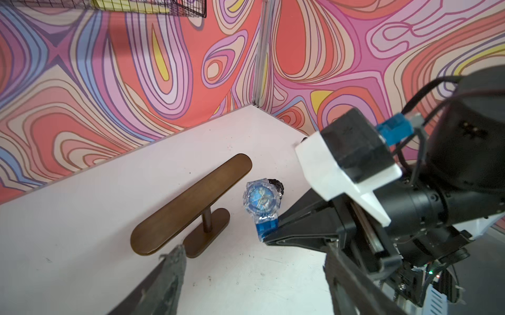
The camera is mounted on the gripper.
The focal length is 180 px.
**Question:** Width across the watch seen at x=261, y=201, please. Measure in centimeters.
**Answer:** around 3.5 cm

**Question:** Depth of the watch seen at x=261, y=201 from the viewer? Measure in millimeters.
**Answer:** around 181 mm

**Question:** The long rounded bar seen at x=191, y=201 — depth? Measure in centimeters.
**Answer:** around 29.9 cm

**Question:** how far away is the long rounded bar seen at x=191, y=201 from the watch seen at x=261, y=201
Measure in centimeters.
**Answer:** around 16.6 cm

